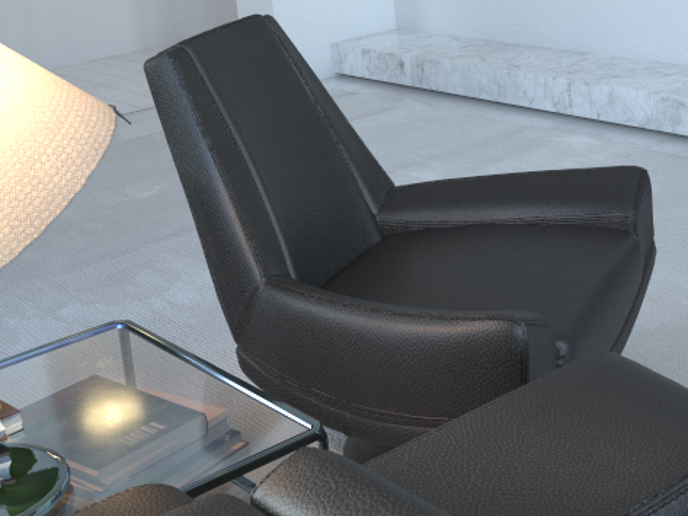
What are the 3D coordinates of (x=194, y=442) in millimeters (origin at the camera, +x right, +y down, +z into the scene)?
(-195, 240, 1762)

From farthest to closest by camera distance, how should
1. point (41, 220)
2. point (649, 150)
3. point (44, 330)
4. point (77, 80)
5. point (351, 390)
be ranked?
point (77, 80)
point (649, 150)
point (44, 330)
point (351, 390)
point (41, 220)

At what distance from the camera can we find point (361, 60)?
564cm

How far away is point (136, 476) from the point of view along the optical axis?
1.70 m

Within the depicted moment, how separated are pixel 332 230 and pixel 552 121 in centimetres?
236

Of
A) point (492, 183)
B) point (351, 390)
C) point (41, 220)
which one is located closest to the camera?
point (41, 220)

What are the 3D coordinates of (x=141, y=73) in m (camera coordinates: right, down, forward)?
(-0.99, -0.91, 6.39)

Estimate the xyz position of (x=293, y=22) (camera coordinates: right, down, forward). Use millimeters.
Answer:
(-228, -1039, 5667)

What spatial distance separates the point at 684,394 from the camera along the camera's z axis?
169 cm

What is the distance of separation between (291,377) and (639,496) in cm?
81

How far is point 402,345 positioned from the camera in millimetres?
2002

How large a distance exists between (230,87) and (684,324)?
1189 millimetres

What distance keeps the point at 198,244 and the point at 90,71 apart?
3.06m

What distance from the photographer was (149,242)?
151 inches

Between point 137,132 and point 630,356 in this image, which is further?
point 137,132

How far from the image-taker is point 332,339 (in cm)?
209

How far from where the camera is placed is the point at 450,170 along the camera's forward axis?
166 inches

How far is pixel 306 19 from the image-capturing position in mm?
5705

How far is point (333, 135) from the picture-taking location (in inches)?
102

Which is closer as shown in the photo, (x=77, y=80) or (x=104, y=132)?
(x=104, y=132)

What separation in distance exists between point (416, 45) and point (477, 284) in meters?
3.40

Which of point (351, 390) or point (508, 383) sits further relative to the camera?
point (351, 390)

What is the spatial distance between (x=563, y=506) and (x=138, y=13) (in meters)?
5.87
